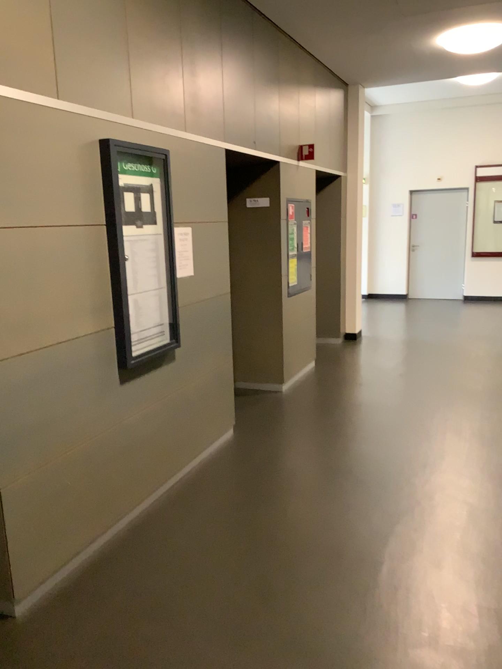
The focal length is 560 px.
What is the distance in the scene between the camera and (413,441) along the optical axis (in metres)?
3.95

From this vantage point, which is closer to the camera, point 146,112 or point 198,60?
point 146,112

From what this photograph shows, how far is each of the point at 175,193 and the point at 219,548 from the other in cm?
198

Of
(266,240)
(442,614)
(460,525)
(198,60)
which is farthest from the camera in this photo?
(266,240)

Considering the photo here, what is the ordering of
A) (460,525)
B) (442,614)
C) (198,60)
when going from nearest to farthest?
(442,614) → (460,525) → (198,60)

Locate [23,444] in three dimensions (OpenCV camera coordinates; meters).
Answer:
(-0.93, 0.48, 2.30)

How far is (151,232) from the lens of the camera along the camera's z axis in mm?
3066

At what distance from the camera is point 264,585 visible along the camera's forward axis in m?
2.48

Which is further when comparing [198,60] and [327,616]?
[198,60]

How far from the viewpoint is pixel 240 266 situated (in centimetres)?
494

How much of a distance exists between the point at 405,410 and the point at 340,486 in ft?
4.77

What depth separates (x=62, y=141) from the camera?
2416 millimetres

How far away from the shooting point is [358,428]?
13.9 ft

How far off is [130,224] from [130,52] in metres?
0.87

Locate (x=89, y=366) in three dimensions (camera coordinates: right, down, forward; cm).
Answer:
(-76, 18, 264)

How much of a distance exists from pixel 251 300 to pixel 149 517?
2.38 m

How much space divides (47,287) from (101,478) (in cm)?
101

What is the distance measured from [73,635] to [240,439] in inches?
81.0

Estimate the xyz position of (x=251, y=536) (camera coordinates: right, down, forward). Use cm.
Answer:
(1, 107, 287)

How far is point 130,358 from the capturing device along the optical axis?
2928 mm

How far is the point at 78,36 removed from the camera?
2.48 meters

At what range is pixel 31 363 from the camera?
2311 mm

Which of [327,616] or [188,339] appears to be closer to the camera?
[327,616]
